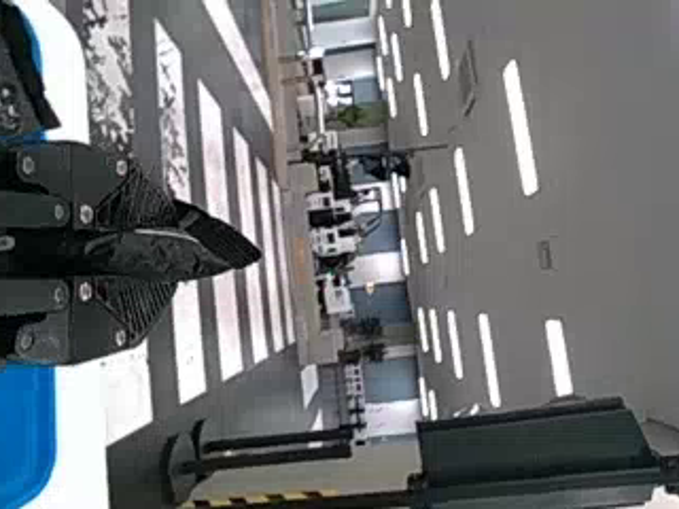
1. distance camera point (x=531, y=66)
382.3 cm
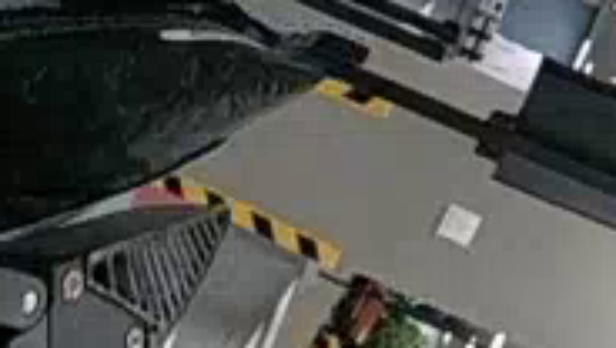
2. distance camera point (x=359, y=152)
250.5 cm
